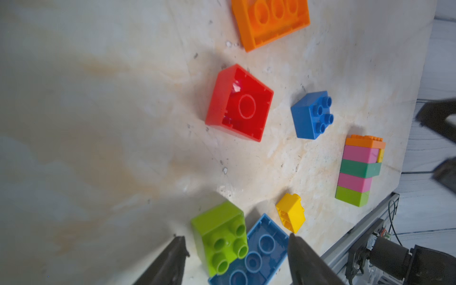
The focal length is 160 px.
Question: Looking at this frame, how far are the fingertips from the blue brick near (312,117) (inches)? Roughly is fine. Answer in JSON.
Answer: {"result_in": 4}

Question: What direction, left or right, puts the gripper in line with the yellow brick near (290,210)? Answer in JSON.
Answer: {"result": "right"}

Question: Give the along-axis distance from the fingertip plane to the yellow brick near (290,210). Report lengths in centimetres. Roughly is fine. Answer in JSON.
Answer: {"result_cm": 5}

